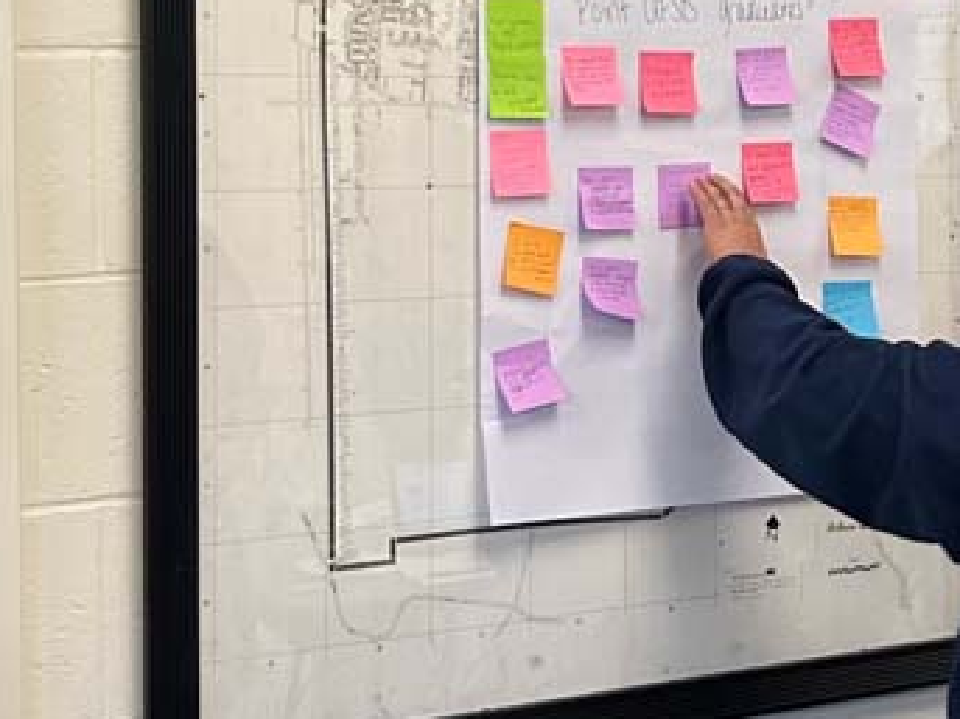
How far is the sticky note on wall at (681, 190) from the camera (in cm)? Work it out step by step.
Endpoints: (683, 162), (683, 230)
Actual size ≈ 7.1 cm
Size in pixels = 230 - 162 = 68 px
Focal length ≈ 2100 px
Depth = focal length * actual size / size in pixels = 2100 * 7.1 / 68 = 219.3 cm
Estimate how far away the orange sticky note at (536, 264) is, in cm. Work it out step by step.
Endpoints: (537, 223), (527, 296)
Actual size ≈ 7.4 cm
Size in pixels = sqrt((537 - 527)^2 + (296 - 223)^2) = 74 px
Depth = focal length * actual size / size in pixels = 2100 * 7.4 / 74 = 210.0 cm
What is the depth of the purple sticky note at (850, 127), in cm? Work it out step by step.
Endpoints: (864, 92), (841, 153)
Actual size ≈ 7.1 cm
Size in pixels = sqrt((864 - 841)^2 + (153 - 92)^2) = 65 px
Depth = focal length * actual size / size in pixels = 2100 * 7.1 / 65 = 229.4 cm
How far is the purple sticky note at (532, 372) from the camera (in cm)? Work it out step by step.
Endpoints: (517, 342), (537, 413)
Actual size ≈ 7.4 cm
Size in pixels = sqrt((537 - 517)^2 + (413 - 342)^2) = 74 px
Depth = focal length * actual size / size in pixels = 2100 * 7.4 / 74 = 210.0 cm
